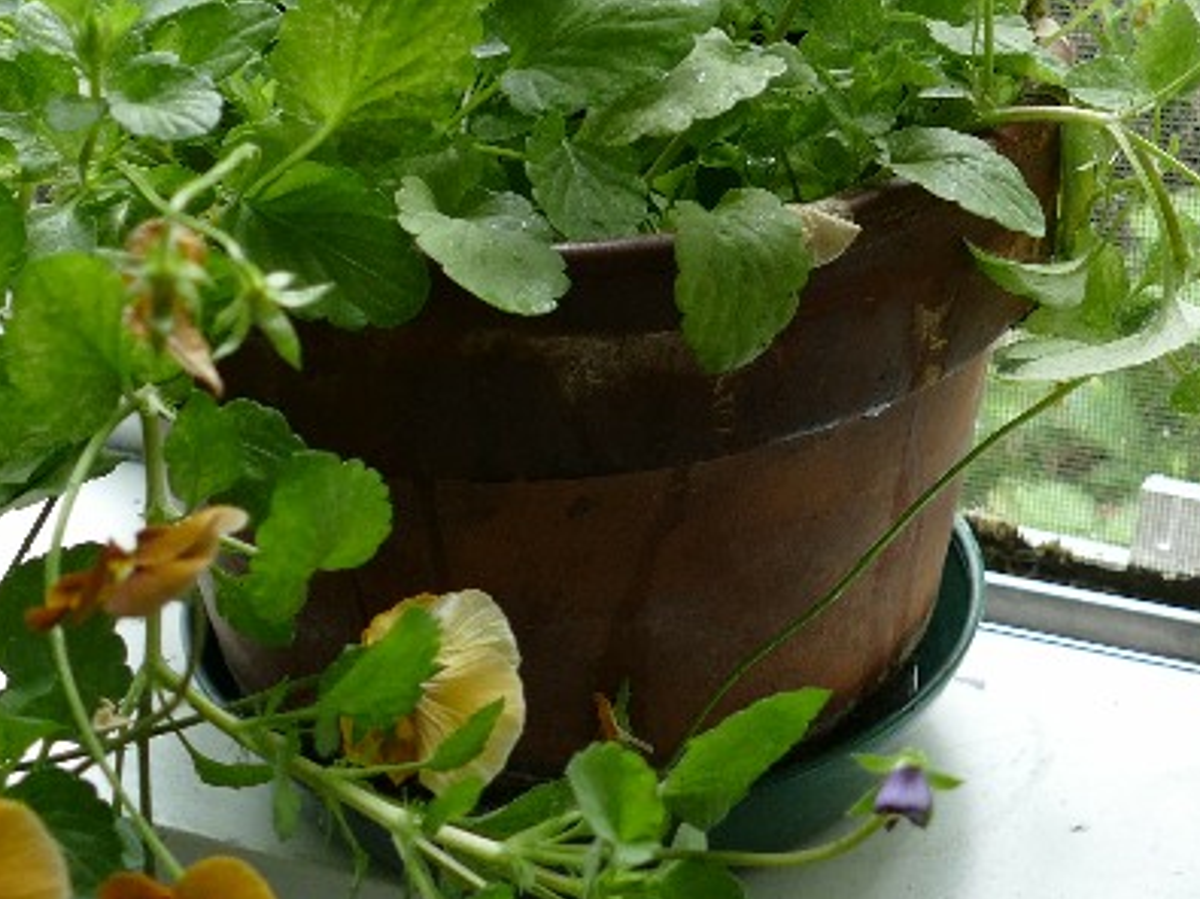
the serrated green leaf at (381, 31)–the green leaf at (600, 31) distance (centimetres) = 5.4
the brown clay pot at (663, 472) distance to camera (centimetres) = 72.6
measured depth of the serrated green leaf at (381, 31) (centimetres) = 62.7
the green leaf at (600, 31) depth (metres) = 0.664
